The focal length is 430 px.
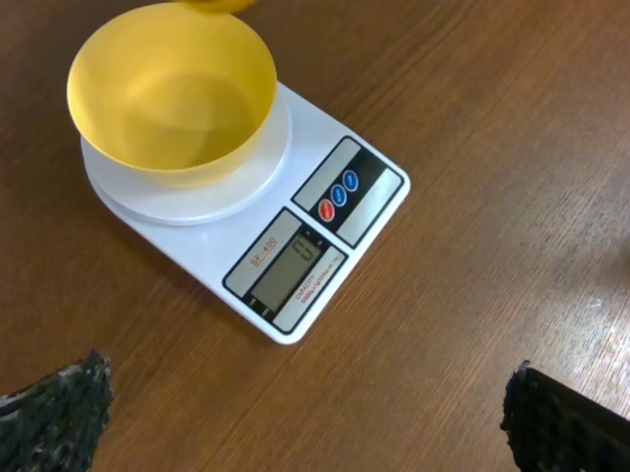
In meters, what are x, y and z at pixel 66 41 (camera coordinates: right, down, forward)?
(-0.211, -0.165, 0.357)

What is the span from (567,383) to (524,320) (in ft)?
0.160

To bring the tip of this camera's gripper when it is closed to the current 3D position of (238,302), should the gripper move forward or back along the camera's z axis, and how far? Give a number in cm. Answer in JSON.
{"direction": "forward", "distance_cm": 17.7}

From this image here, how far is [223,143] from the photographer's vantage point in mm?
284

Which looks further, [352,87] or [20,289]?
[352,87]

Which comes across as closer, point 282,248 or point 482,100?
point 282,248

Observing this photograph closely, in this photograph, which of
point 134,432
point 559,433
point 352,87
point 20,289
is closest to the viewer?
point 559,433

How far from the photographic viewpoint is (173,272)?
0.971ft

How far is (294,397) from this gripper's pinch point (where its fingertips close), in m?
0.193

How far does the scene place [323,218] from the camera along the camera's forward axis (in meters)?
0.296

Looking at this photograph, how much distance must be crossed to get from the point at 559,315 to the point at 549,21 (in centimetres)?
27.8

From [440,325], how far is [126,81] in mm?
270

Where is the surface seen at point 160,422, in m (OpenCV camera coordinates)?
(-0.096, 0.117, 0.264)

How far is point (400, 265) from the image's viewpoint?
0.308 m

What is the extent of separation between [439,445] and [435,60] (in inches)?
12.03

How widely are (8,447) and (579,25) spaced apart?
0.500 m

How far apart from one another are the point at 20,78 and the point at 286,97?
220 mm

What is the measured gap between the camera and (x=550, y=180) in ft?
1.114

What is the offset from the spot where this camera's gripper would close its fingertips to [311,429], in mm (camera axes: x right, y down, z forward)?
(-1, 89, 173)

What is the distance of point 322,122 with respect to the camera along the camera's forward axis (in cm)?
31.7

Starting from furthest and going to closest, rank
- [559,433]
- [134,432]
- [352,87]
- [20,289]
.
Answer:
[352,87]
[20,289]
[134,432]
[559,433]

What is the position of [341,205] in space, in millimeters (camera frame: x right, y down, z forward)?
(19, -22, 300)

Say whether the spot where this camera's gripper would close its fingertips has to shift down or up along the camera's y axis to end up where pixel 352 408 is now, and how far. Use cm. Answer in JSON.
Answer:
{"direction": "down", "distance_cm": 7.7}

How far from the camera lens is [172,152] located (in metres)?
0.280

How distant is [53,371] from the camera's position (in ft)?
0.886

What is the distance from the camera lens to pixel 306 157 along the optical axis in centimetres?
30.6
